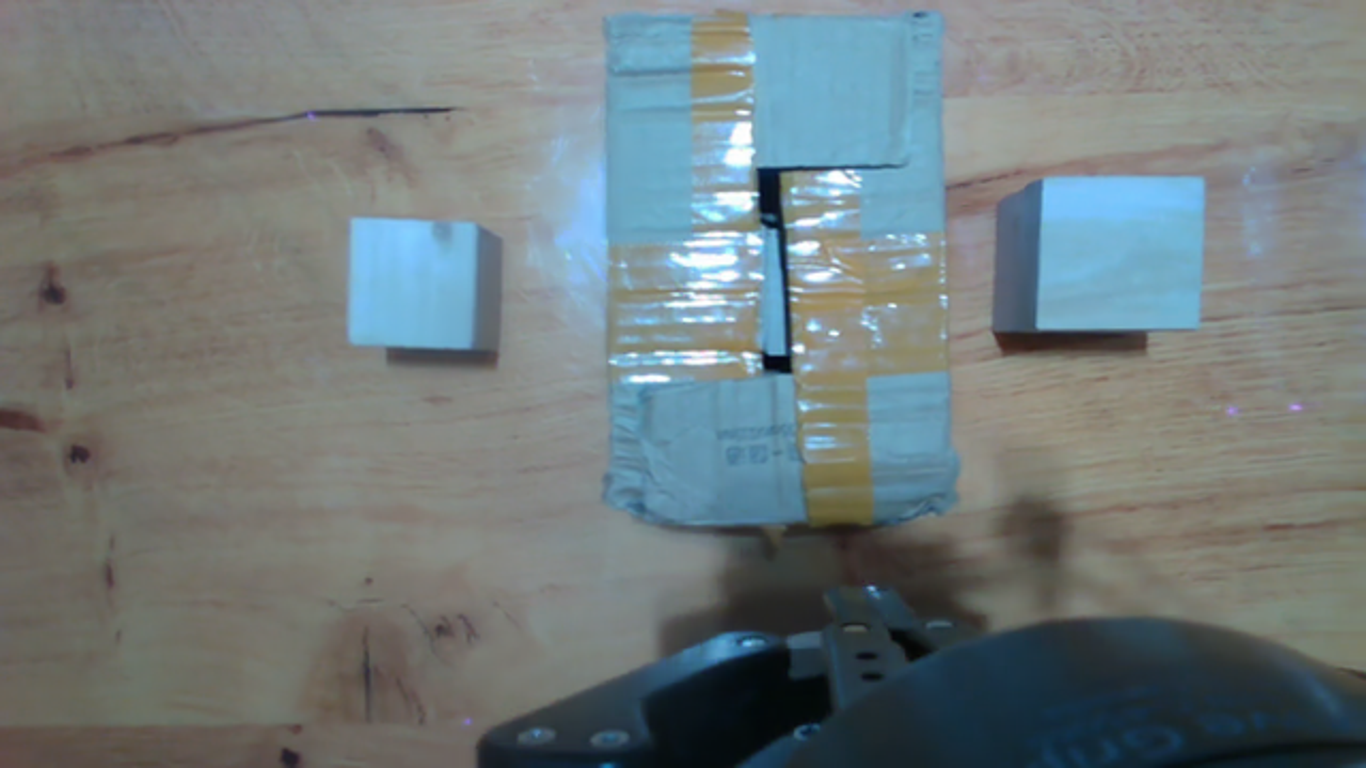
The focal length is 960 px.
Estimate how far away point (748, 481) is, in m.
0.31
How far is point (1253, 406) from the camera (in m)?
0.42
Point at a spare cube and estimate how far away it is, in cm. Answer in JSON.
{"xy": [423, 286], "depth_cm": 38.1}
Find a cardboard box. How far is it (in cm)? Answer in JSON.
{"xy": [773, 278], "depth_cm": 31.5}
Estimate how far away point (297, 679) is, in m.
0.43
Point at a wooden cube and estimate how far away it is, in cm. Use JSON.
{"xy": [1100, 254], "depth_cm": 36.5}
